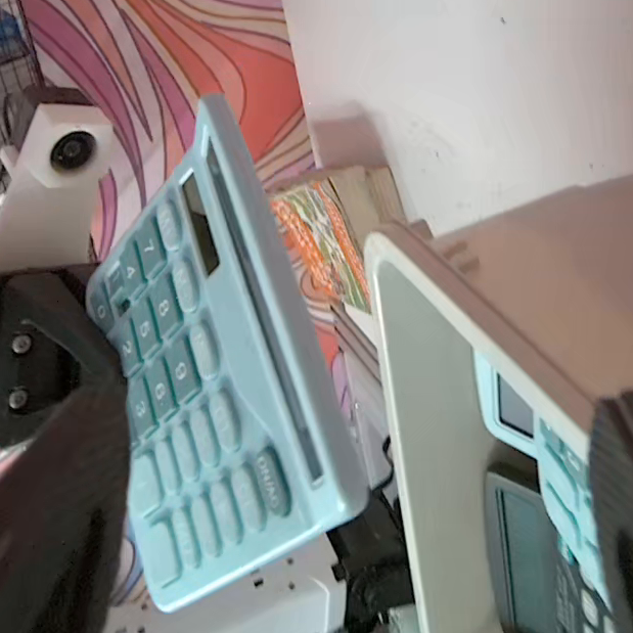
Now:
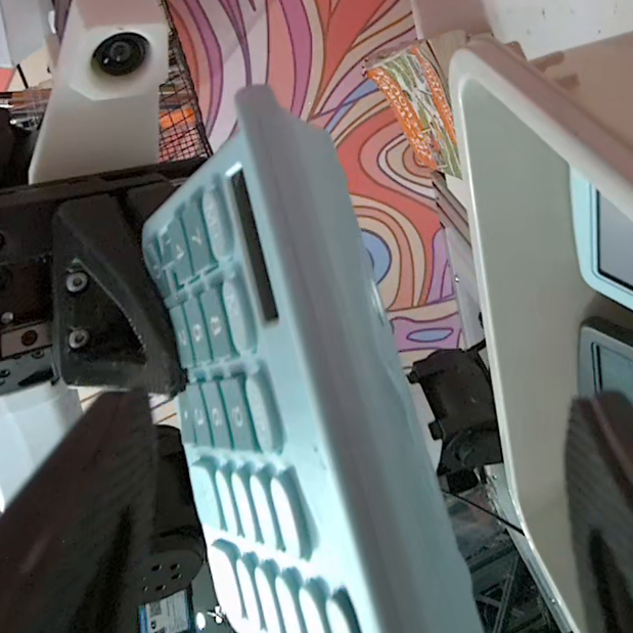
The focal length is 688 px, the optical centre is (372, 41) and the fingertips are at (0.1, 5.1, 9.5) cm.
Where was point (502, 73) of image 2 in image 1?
[412, 258]
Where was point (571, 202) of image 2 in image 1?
[474, 362]
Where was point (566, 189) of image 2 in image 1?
[470, 356]
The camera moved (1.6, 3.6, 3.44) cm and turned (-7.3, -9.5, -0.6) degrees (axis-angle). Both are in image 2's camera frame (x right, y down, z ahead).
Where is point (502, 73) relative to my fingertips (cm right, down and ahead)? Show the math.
Same point in image 1: (412, 258)
Lens distortion: small, but non-square pixels can throw off triangulation
Depth ≈ 24.0 cm
Right of the camera = (x - centre x) × depth / focal length = (502 - 372) × 24.0 / 688 = 4.5 cm
Down from the camera = (y - centre y) × depth / focal length = (73 - 41) × 24.0 / 688 = 1.1 cm
From the fingertips = (right, down, depth) - fingertips = (4.5, 1.1, 24.0) - (0.1, 5.1, 9.5) = (4.4, -4.0, 14.5) cm
Between the fingers? no
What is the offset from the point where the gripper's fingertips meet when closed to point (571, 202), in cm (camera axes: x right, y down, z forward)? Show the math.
Same point in image 1: (474, 362)
Lens distortion: small, but non-square pixels can throw off triangulation
Depth ≈ 31.4 cm
Right of the camera ≈ 9.1 cm
Down from the camera ≈ 6.9 cm
From the fingertips = (right, down, depth) - fingertips = (9.1, 6.9, 31.4) - (0.1, 5.1, 9.5) = (9.0, 1.8, 21.9) cm
Between the fingers? no
